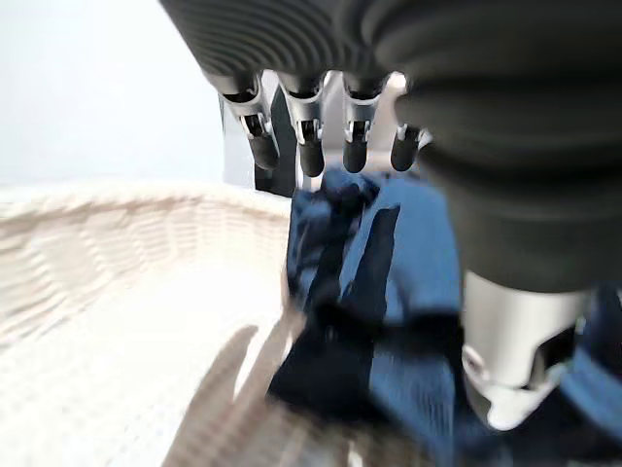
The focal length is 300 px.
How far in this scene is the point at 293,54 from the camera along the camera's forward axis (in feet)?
0.26

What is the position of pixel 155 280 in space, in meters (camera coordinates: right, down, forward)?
(-0.120, 0.022, 0.224)

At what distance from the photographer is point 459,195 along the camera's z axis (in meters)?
0.06

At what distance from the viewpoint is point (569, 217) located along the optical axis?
0.05 m

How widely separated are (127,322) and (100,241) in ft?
0.18

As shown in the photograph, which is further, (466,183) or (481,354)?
(481,354)

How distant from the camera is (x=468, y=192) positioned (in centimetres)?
6.1

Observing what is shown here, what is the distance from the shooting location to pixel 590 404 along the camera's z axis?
11.5 centimetres

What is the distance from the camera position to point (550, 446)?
116mm

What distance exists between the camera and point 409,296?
6.07 inches

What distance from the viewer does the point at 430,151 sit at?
0.224ft

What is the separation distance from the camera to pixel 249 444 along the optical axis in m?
0.13

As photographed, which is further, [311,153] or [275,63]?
[311,153]

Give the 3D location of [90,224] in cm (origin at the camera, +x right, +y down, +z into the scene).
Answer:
(-13.9, -1.6, 18.7)

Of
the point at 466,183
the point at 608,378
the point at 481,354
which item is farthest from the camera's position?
the point at 608,378

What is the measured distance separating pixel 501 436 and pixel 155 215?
24.2 centimetres

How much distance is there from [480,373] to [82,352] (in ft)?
0.58

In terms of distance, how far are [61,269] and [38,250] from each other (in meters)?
0.02

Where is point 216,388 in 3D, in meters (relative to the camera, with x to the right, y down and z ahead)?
(-0.050, 0.068, 0.149)

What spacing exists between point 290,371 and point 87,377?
0.306 ft

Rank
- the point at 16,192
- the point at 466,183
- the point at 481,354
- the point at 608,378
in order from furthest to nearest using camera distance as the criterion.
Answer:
the point at 16,192, the point at 608,378, the point at 481,354, the point at 466,183
